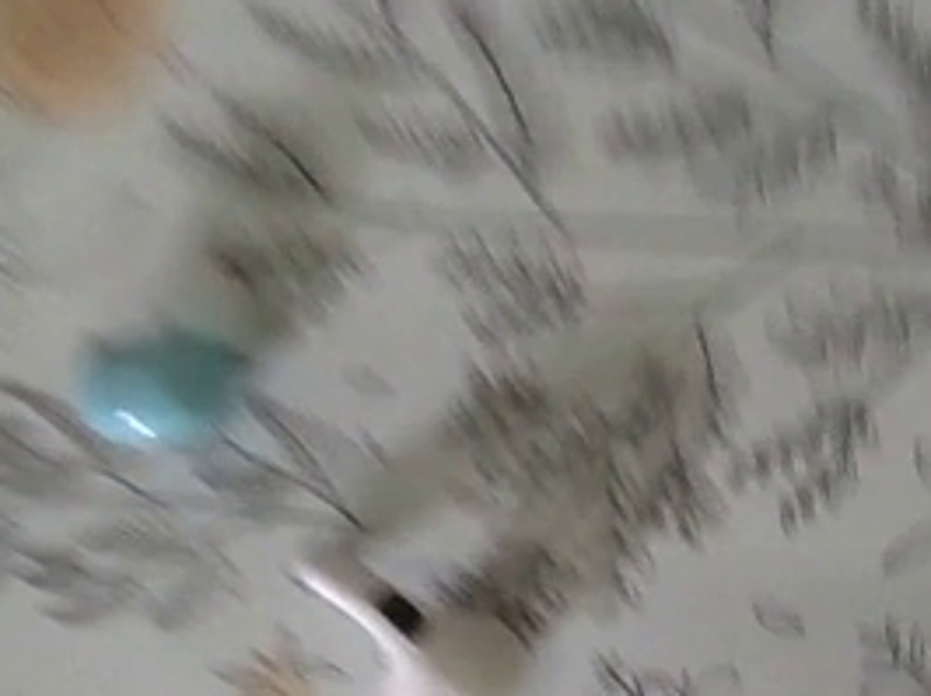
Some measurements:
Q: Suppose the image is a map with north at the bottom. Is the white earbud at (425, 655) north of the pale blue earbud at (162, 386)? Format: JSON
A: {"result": "yes"}
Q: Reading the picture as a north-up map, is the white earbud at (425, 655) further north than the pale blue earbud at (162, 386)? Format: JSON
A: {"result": "no"}
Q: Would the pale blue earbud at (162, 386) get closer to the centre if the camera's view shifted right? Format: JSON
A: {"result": "no"}
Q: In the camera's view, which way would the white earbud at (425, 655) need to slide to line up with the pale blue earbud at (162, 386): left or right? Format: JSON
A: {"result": "left"}
